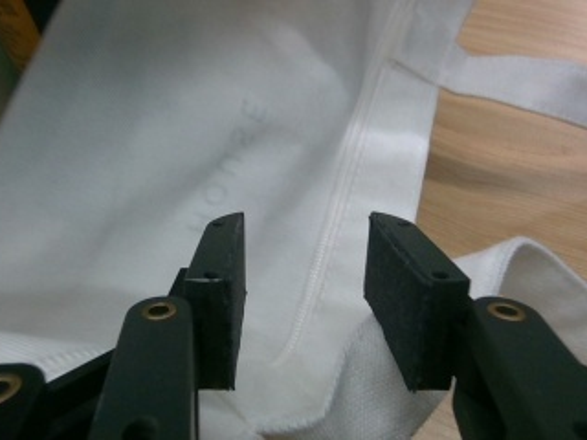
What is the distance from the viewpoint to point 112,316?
162mm

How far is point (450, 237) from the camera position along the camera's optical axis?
19.8cm

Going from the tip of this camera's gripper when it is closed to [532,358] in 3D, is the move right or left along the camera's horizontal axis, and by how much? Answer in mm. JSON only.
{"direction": "right", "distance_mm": 31}

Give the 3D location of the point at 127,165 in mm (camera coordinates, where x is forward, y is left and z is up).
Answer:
(187, 80, 26)

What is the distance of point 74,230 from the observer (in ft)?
0.58

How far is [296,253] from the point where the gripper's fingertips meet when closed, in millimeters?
67

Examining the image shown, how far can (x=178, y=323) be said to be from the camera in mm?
63

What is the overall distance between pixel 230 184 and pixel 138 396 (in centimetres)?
15.6

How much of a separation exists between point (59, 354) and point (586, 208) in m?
0.24

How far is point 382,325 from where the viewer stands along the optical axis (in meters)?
0.09

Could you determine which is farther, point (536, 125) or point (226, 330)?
point (536, 125)

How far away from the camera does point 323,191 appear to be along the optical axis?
20.1cm

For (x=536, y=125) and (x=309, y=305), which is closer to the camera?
(x=309, y=305)

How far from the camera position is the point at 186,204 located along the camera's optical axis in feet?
0.63

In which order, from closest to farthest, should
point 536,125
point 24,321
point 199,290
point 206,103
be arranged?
1. point 199,290
2. point 24,321
3. point 206,103
4. point 536,125

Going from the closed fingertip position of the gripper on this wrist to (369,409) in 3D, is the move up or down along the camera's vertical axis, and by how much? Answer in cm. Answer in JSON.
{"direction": "down", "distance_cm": 3.5}

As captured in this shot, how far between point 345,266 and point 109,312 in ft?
0.33

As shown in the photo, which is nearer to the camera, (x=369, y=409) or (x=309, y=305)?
(x=369, y=409)

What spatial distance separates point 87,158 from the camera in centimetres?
18.2

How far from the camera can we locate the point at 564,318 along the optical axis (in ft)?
0.42

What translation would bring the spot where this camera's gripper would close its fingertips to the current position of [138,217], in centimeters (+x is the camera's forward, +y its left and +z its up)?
(7.3, 7.7, 0.8)

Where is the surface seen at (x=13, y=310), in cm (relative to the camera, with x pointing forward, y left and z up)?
(16.0, 11.7, -3.8)

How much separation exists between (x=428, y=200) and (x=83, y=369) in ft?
0.60

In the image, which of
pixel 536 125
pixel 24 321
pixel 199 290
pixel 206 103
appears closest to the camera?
pixel 199 290

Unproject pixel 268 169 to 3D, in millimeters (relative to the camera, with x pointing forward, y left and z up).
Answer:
(204, 13, 26)

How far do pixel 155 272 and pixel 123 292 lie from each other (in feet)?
0.05
